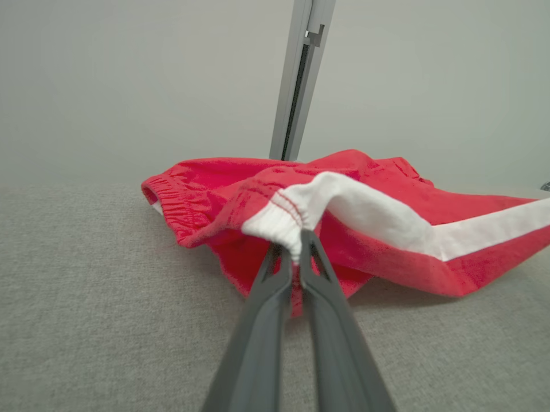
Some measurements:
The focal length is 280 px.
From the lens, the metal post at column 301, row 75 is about 553 millimeters away.
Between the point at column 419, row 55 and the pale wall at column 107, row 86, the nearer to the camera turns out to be the pale wall at column 107, row 86.
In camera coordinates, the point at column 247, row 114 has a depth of 576 millimeters.
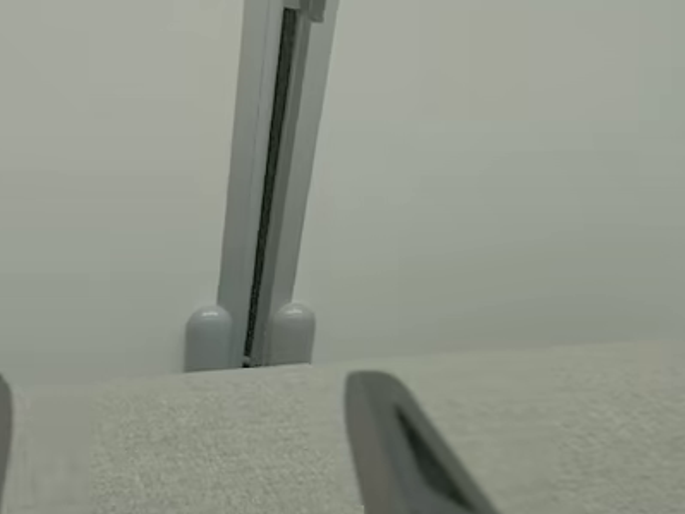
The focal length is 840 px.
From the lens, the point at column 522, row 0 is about 689 millimeters away.
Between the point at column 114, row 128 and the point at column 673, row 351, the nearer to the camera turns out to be the point at column 673, row 351.
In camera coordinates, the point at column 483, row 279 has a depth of 790 millimeters.
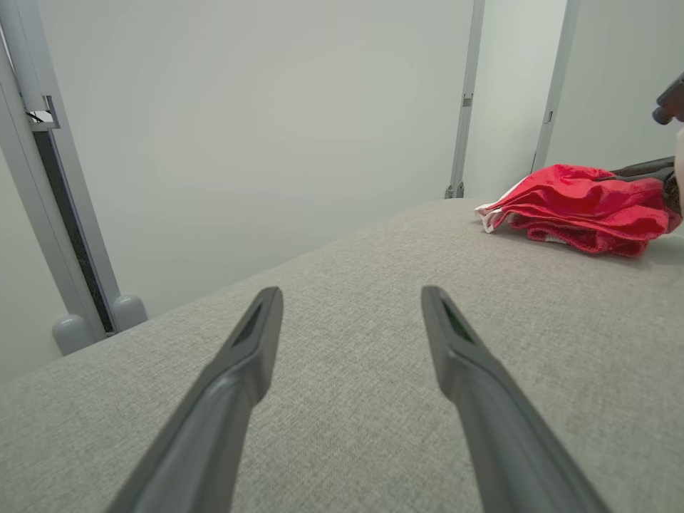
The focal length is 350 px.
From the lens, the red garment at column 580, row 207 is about 311 millimeters away.
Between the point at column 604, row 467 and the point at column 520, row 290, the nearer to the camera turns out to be the point at column 604, row 467.
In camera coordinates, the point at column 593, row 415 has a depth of 146 millimeters.
